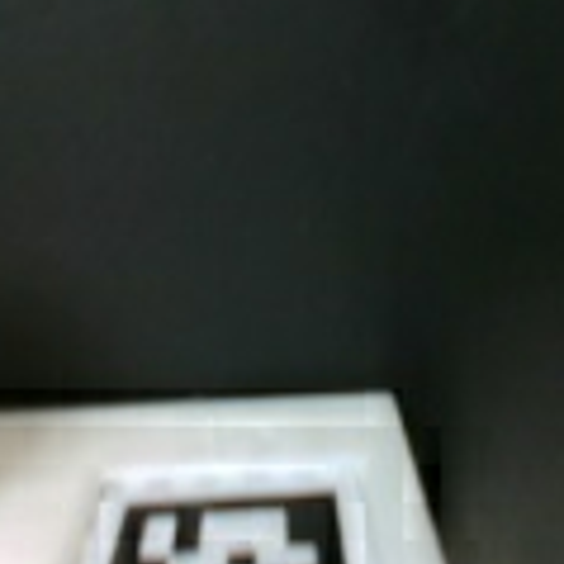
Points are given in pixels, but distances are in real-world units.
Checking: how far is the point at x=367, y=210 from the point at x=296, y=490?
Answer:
about 24 millimeters
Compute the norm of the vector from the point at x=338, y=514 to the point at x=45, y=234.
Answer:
about 40 millimeters
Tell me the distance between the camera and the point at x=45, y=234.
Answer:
about 86 millimeters
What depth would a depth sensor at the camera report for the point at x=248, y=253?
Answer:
about 87 millimeters
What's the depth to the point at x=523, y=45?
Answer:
about 83 millimeters
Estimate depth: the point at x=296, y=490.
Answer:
about 71 millimeters
